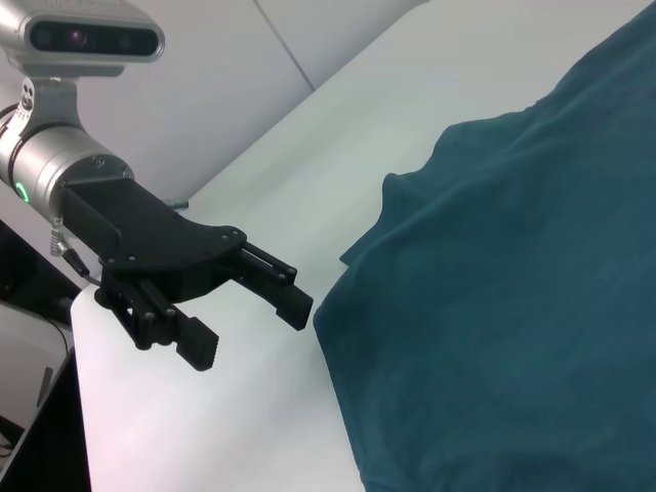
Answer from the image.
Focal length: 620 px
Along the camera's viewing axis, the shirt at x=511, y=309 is 367 mm out.
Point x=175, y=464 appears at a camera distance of 444 mm.
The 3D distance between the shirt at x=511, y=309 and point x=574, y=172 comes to 109 mm.
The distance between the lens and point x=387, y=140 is 599 mm.
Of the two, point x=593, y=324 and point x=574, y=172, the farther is point x=574, y=172.
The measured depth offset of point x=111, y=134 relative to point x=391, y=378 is 366 mm.
